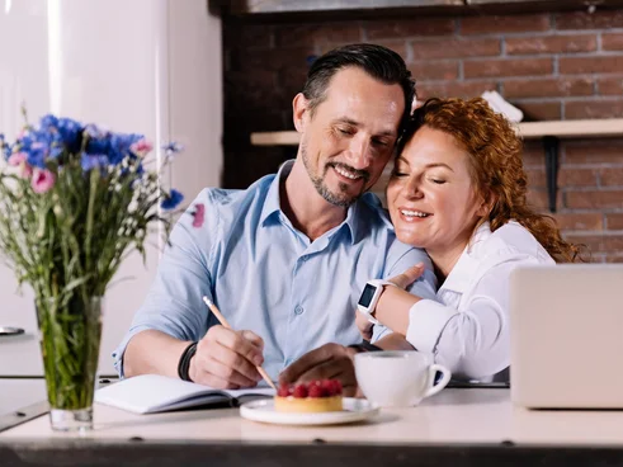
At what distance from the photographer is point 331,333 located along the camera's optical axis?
7.39 feet

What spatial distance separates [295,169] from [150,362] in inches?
26.8

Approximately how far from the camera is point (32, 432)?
1.31 metres

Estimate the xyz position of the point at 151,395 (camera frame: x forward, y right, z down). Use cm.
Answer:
(149, -23, 23)

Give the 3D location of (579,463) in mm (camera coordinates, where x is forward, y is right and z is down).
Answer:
(1139, 292, 252)

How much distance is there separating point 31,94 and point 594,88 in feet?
6.23

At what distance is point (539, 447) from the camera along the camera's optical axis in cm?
115

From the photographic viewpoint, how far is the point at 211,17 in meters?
3.48

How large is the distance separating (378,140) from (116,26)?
1085 millimetres

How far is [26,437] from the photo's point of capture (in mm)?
1254

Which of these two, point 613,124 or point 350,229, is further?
point 613,124

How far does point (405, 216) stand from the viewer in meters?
2.20

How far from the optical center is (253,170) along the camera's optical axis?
380 cm

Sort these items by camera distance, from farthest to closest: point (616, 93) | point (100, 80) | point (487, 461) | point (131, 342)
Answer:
1. point (616, 93)
2. point (100, 80)
3. point (131, 342)
4. point (487, 461)

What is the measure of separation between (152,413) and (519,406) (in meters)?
0.50

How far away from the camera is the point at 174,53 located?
3.12 metres

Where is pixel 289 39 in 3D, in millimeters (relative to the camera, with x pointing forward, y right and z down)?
(3800, -78, -702)

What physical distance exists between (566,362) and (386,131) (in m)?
1.00

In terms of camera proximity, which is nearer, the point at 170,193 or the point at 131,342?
the point at 170,193

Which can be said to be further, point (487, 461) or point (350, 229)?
point (350, 229)

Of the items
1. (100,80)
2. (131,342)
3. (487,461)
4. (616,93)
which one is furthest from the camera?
(616,93)

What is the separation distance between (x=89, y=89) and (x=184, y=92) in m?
0.31

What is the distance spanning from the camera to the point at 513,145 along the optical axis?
2.25 m
